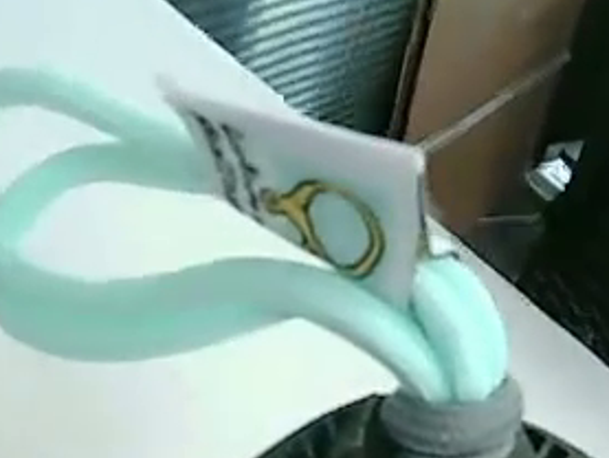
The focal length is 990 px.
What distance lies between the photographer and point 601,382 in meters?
0.462

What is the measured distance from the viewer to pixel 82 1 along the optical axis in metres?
0.581

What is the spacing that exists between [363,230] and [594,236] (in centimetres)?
51.7

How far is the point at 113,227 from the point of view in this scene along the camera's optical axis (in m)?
0.465

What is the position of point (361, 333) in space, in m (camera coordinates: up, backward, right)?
(-0.012, -0.119, 0.007)

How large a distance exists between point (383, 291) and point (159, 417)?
0.298 m

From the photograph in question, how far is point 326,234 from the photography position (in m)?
0.117

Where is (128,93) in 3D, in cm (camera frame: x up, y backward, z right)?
(6.9, -53.4, -8.8)

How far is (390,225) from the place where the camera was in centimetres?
11.2

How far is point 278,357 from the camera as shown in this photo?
432 mm

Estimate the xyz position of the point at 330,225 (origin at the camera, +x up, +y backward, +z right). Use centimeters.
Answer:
(0.0, -11.6, 0.3)

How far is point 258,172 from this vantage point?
11.8cm

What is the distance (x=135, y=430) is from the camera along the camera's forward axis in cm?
39.4

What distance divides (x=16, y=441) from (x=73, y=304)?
26.4 centimetres

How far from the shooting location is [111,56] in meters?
0.553

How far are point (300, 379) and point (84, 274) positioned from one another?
102mm

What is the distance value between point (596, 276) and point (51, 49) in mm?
341
